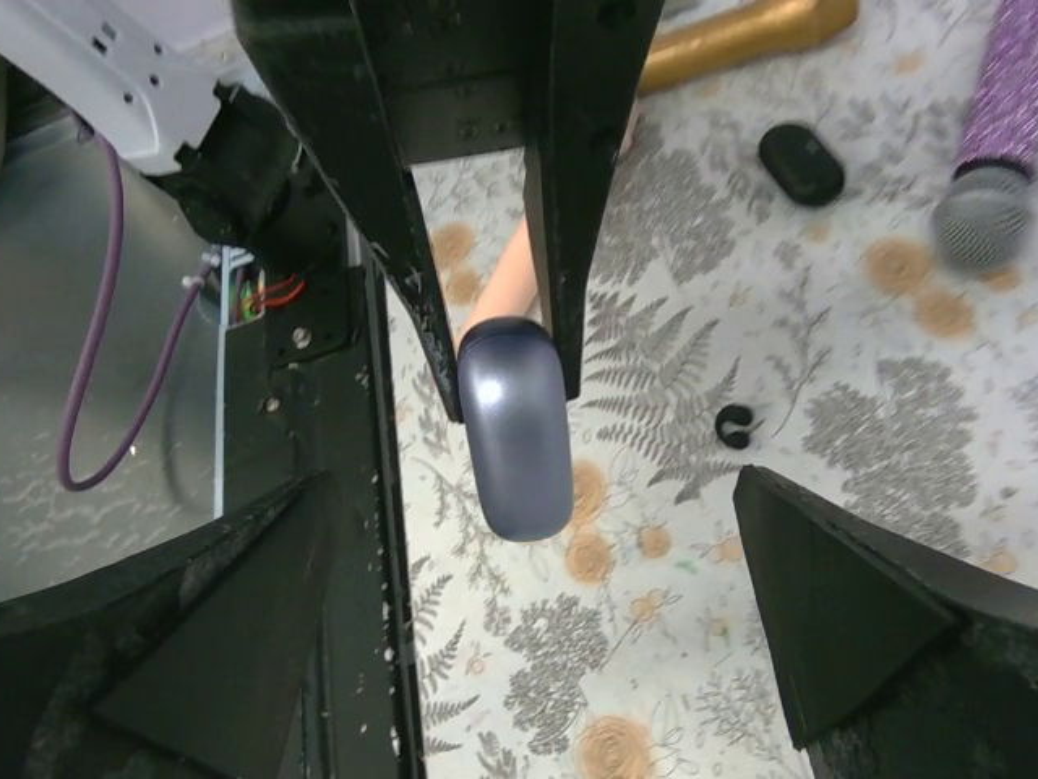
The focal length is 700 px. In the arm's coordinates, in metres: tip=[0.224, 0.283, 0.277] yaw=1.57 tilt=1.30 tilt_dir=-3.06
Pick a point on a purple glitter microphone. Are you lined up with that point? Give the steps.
Purple glitter microphone: pixel (982, 218)
Going straight down, the gripper lands at: (678, 618)
Gap right in the image ≈ 0.182 m
Gap up in the image ≈ 0.193 m
Image right, in the arm's axes = (cos(yaw), sin(yaw)) = (cos(1.57), sin(1.57)) = (0.001, 1.000)
Image up, in the arm's axes = (-sin(yaw), cos(yaw)) = (-1.000, 0.001)
Move = gap right × image right + gap up × image up = 0.182 × (0.001, 1.000) + 0.193 × (-1.000, 0.001) = (-0.193, 0.182) m
Goal = tip + move = (0.224, 0.283) + (-0.193, 0.182) = (0.031, 0.465) m
Length of the move = √((-0.193)² + 0.182²) = 0.265 m
Lined up (within 0.02 m)? 0.265 ≥ 0.02, so no
